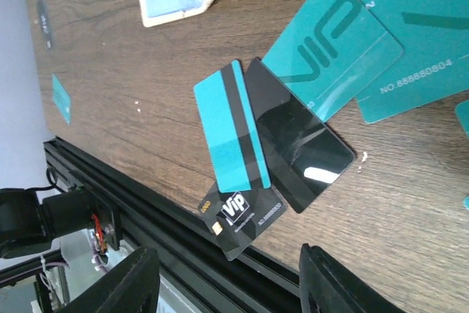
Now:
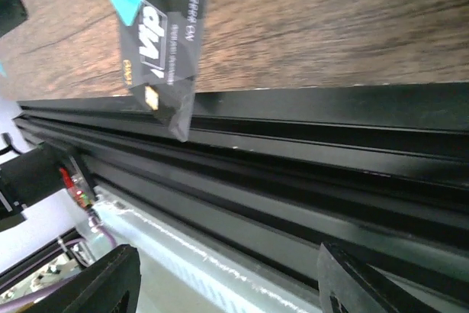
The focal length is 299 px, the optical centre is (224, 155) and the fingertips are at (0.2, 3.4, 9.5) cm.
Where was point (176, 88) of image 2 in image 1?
[238, 235]
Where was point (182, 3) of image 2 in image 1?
[262, 209]
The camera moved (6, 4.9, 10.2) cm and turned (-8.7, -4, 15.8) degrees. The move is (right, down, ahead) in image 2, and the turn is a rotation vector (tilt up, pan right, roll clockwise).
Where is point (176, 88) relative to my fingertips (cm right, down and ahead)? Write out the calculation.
Match in image 1: (238, 235)
Lens distortion: small
Without the rotation = (238, 235) rotated by (8.7, 4, -15.8) degrees = (273, 179)
Parallax in x = 273 - 176 = 97 px
Pixels from centre = 273 - 224 = 49 px
Depth = (focal length * move right - pixels from centre * move ahead) / parallax = (299 * 6 - 49 * 10.2) / 97 = (1794 - 499.8) / 97 = 1294.2 / 97 = 13.3 cm
Right of the camera = (x - centre x) * depth / focal length = (176 - 224) * 13.3 / 299 = -2.1 cm
Down from the camera = (y - centre y) * depth / focal length = (88 - 155) * 13.3 / 299 = -3.0 cm
From the fingertips = (right, down, depth) - fingertips = (-2.1, -3.0, 13.3) - (0.2, 3.4, 9.5) = (-2.3, -6.4, 3.8) cm
Would closing now pinch that exact spot? no
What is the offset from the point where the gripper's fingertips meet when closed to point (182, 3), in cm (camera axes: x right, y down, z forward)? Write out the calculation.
Match in image 1: (262, 209)
Lens distortion: small
Without the rotation = (262, 209) rotated by (8.7, 4, -15.8) degrees = (290, 149)
Parallax in y = 149 - 3 = 146 px
Pixels from centre = 149 - 155 = -6 px
Depth = (focal length * move down - pixels from centre * move ahead) / parallax = (299 * 4.9 - (-6) * 10.2) / 146 = (1465.1 - (-61.2)) / 146 = 1526.3 / 146 = 10.5 cm
Right of the camera = (x - centre x) * depth / focal length = (182 - 224) * 10.5 / 299 = -1.5 cm
Down from the camera = (y - centre y) * depth / focal length = (3 - 155) * 10.5 / 299 = -5.3 cm
From the fingertips = (right, down, depth) - fingertips = (-1.5, -5.3, 10.5) - (0.2, 3.4, 9.5) = (-1.7, -8.7, 1.0) cm
Would closing now pinch that exact spot? no
